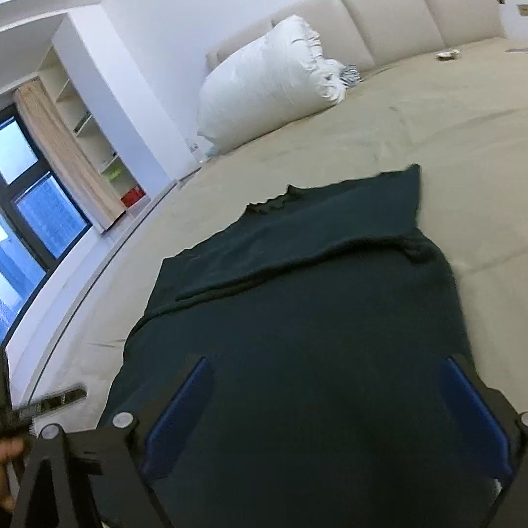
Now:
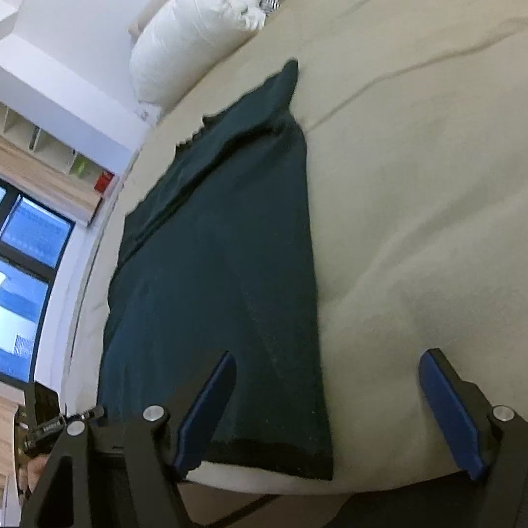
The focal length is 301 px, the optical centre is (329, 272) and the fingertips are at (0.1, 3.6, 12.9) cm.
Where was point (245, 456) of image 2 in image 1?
out of view
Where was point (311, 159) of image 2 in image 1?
[472, 316]
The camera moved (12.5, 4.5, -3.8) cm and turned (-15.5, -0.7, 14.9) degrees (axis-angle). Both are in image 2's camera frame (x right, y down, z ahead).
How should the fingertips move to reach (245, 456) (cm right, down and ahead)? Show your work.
In image 1: out of view, so can't triangulate
Estimated depth ≈ 15.6 cm
Right of the camera ≈ -5.2 cm
Down from the camera ≈ 11.4 cm
Offset = (right, down, depth) - fingertips = (-5.2, 11.4, 15.6) - (0.1, 3.6, 12.9) = (-5.3, 7.8, 2.7) cm
Between the fingers? no
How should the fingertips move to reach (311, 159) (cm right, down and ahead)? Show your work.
In image 1: (472, 316)
Lens distortion: too large to triangulate
Estimated depth ≈ 25.0 cm
Right of the camera ≈ -1.6 cm
Down from the camera ≈ -9.9 cm
Offset = (right, down, depth) - fingertips = (-1.6, -9.9, 25.0) - (0.1, 3.6, 12.9) = (-1.7, -13.5, 12.1) cm
Between the fingers? no
